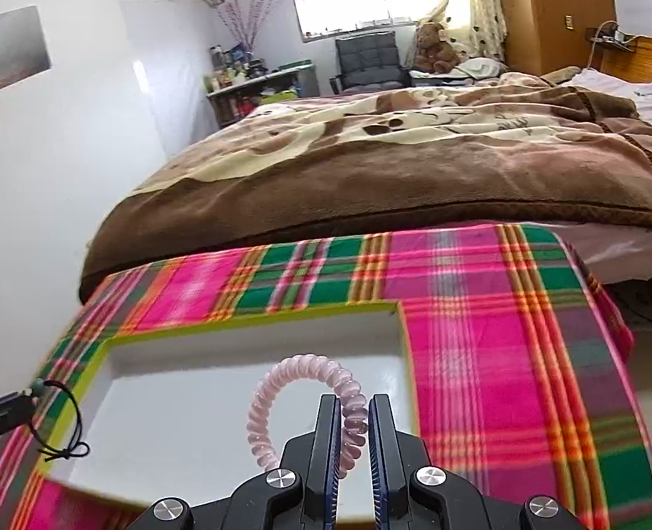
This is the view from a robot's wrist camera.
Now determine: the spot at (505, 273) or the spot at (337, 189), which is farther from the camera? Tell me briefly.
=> Probably the spot at (337, 189).
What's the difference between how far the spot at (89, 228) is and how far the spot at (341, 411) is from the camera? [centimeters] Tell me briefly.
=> 135.8 centimetres more distance.
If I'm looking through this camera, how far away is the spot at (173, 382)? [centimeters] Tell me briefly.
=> About 27.6 centimetres from the camera.
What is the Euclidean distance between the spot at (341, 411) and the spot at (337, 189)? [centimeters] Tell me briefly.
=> Around 63.3 centimetres, point to point.
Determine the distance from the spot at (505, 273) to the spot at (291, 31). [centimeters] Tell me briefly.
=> Around 290.7 centimetres, point to point.
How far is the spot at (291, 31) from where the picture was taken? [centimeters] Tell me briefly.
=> I'd say 247.0 centimetres.
